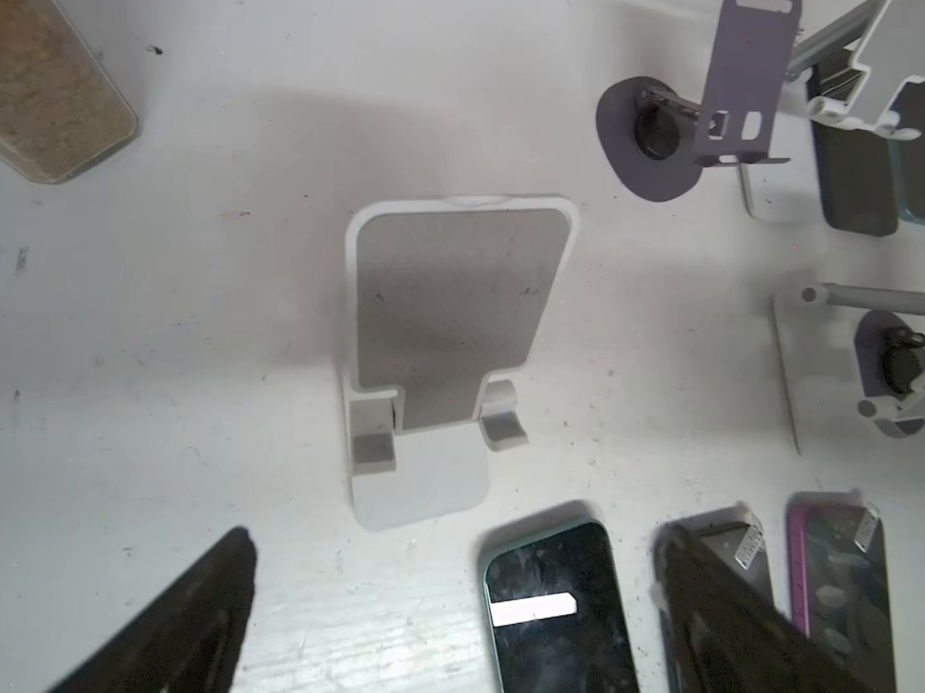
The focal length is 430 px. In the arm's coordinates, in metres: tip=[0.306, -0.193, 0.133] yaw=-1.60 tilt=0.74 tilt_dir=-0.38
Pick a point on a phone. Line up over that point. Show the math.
Phone: pixel (562, 649)
Where the gripper would land: (376, 470)
Offset right in the picture ~ 0.093 m
Offset up in the picture ~ -0.082 m
Picture right, in the arm's axes = (cos(yaw), sin(yaw)) = (cos(-1.60), sin(-1.60)) = (-0.029, -1.000)
Picture up, in the arm's axes = (-sin(yaw), cos(yaw)) = (1.000, -0.029)
Move = offset right * picture right + offset up * picture up = 0.093 * (-0.029, -1.000) + (-0.082) * (1.000, -0.029) = (-0.085, -0.091) m
Goal = tip + move = (0.306, -0.193) + (-0.085, -0.091) = (0.221, -0.284) m
Distance to move = sqrt((-0.085)**2 + (-0.091)**2) = 0.125 m
Lined up before the move (within 0.02 m)? 0.125 >= 0.02, so no
